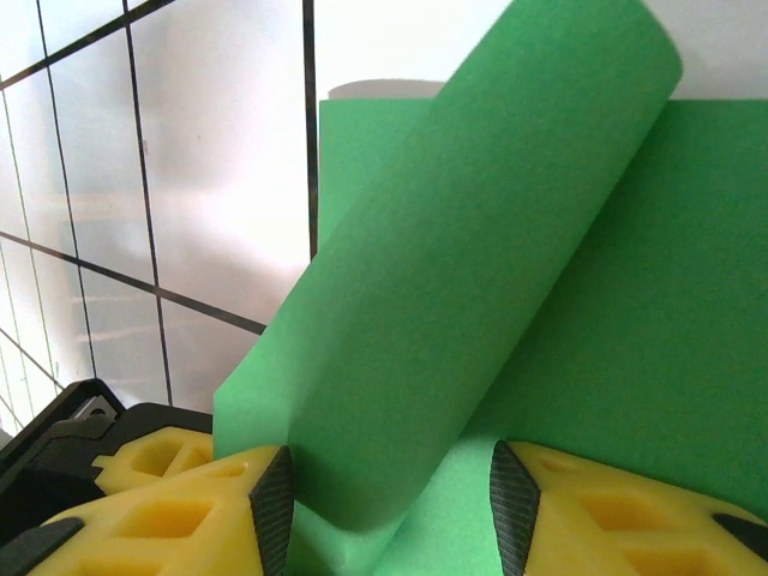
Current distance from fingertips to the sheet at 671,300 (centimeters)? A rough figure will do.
approximately 6 cm
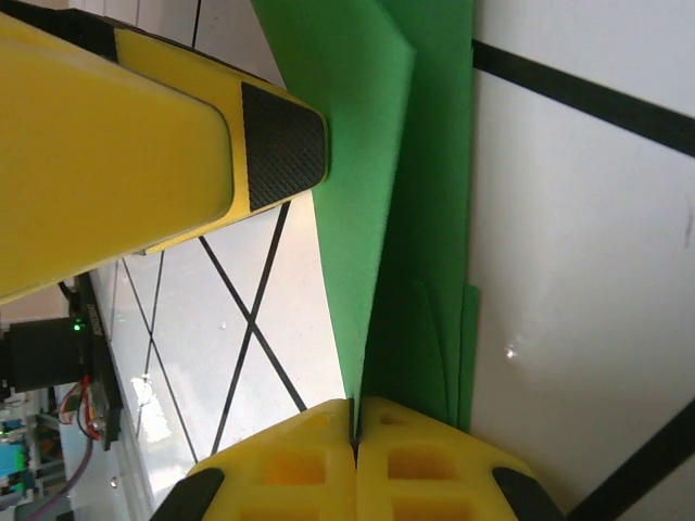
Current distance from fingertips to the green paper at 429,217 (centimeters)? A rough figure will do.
approximately 5 cm
